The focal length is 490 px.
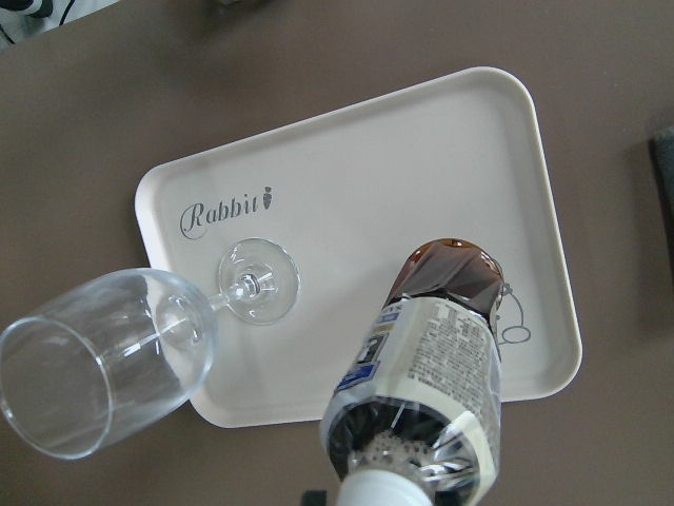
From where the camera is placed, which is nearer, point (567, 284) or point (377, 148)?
point (567, 284)

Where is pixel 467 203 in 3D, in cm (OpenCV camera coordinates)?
(8.7, -3.2, 33.1)

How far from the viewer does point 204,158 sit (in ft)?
1.248

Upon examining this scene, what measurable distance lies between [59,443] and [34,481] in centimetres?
39.2

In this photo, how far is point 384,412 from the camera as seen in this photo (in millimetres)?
154

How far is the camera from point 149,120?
392mm

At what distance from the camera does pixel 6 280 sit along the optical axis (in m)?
0.467

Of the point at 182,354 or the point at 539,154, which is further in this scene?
the point at 539,154

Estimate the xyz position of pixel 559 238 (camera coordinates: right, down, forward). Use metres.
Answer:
(0.143, -0.008, 0.314)

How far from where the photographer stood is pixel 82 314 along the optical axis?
206 millimetres

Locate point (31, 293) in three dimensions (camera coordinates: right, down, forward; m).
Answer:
(-0.291, 0.040, 0.461)

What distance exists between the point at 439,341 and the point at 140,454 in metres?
0.390

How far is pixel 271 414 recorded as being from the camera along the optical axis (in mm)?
401

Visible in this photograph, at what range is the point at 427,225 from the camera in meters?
0.341

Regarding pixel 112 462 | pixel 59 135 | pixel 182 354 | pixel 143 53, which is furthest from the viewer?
pixel 112 462

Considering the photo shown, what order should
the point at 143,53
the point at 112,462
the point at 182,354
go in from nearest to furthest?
the point at 182,354
the point at 143,53
the point at 112,462

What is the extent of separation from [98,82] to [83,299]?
0.848 ft

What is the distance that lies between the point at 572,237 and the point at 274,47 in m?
0.244

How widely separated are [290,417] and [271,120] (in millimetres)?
234

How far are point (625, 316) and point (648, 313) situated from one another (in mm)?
13

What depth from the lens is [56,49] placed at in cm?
40.6

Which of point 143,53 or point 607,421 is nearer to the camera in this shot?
point 607,421

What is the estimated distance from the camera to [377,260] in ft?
1.167
